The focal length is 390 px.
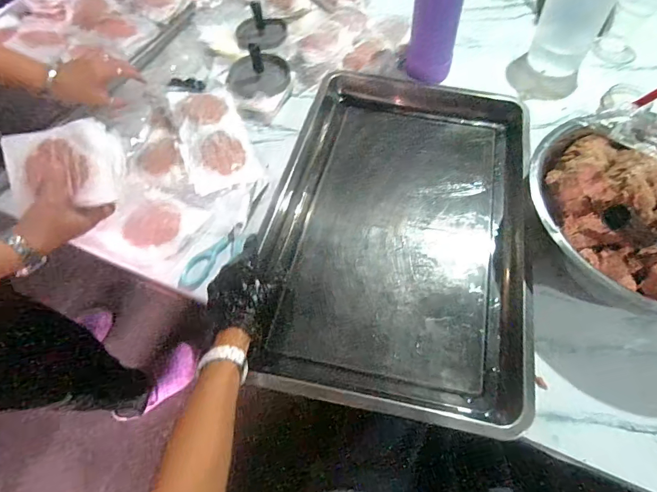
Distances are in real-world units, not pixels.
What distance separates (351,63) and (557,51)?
43.3 cm

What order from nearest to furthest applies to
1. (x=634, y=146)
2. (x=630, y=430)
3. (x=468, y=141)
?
(x=630, y=430)
(x=634, y=146)
(x=468, y=141)

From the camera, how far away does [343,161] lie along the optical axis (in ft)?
2.259

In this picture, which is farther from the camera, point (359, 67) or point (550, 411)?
point (359, 67)

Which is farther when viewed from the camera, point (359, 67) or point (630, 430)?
point (359, 67)

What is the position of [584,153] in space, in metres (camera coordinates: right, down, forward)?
(0.398, -0.144, 0.564)

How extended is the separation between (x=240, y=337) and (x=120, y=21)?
74.6 cm

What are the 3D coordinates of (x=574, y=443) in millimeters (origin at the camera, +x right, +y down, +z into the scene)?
(296, 238, 450)

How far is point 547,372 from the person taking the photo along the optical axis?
492 mm

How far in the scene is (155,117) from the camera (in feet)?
2.419

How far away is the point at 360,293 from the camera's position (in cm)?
56.6

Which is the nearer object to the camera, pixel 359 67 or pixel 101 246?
pixel 101 246

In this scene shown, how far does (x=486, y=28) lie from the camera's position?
2.791 feet

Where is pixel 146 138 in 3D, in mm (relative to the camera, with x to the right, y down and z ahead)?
(-315, -191, 726)

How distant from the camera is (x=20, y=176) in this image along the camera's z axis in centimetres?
53.6

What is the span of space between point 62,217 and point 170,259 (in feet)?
0.453

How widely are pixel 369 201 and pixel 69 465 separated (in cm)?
108.7

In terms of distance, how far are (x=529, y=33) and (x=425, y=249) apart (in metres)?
0.588

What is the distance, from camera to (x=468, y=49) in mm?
840

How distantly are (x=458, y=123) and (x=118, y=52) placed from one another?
680 mm

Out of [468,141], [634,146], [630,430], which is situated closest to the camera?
[630,430]

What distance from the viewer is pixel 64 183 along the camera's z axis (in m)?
0.534

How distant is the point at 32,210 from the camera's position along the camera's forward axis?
52.1 centimetres
